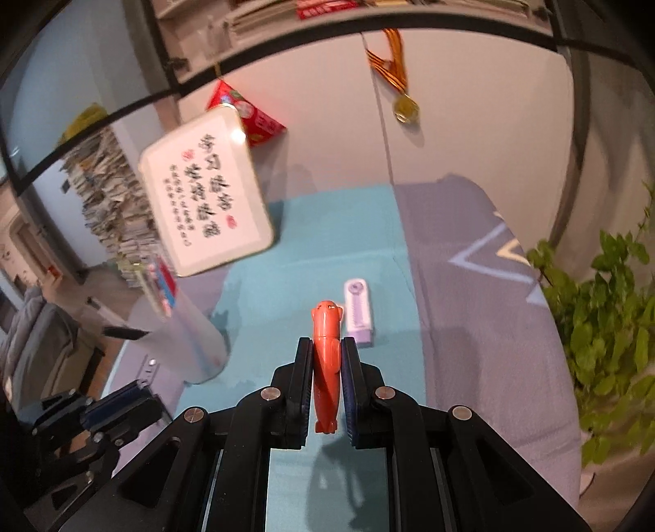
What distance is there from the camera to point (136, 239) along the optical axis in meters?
1.021

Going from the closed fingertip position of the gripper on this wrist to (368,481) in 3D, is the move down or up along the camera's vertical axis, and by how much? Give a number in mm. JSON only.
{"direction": "down", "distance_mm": 114}

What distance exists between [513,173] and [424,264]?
0.498 metres

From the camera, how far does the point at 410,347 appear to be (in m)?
0.214

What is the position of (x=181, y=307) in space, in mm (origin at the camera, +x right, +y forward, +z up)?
(-127, 197, -25)

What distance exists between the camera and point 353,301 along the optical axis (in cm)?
24.9

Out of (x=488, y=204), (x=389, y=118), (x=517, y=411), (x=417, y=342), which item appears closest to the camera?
(x=517, y=411)

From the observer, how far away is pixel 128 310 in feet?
4.154

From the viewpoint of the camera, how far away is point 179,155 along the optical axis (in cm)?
31.1

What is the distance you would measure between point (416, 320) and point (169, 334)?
0.227 m

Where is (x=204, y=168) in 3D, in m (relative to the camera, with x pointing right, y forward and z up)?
(-0.181, 0.321, 0.166)

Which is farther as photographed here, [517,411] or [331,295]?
[331,295]

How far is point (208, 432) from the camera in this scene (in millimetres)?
61

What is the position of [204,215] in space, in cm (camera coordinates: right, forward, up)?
(-18.4, 34.6, 9.8)

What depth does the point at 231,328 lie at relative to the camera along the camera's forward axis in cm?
28.2

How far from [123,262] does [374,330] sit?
164.3cm

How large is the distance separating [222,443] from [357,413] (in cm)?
4.4

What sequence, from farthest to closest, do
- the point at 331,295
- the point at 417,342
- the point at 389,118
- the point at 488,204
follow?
1. the point at 389,118
2. the point at 488,204
3. the point at 331,295
4. the point at 417,342

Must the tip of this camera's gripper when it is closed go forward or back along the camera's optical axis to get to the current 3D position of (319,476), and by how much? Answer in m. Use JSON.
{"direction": "forward", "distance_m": 0.023}

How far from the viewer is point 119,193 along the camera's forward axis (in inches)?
31.42

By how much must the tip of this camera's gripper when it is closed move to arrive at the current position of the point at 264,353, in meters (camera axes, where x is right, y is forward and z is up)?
(-0.064, 0.118, -0.040)

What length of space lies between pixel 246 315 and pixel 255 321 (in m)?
0.018

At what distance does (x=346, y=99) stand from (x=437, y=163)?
0.864 feet

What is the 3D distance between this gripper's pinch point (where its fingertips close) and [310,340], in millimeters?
17

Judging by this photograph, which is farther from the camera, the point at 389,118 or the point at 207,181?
the point at 389,118

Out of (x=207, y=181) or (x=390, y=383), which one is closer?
(x=390, y=383)

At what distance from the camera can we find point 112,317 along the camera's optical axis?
0.539 ft
